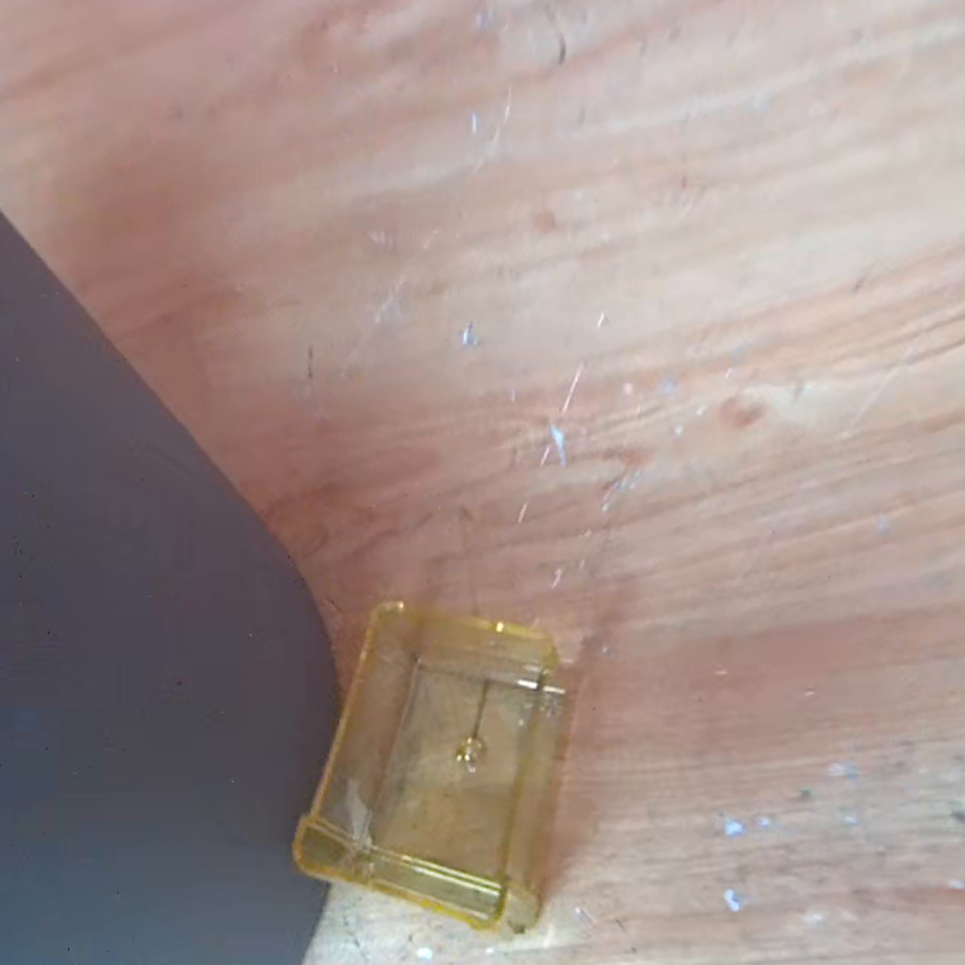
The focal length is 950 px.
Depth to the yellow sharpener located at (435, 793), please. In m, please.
Its depth is about 0.233 m.
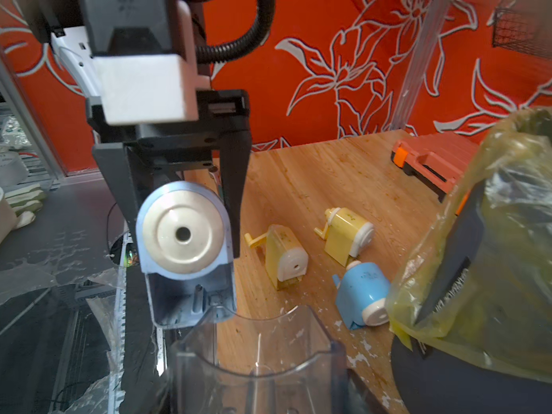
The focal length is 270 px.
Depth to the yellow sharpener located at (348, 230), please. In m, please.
Its depth is about 0.434 m.
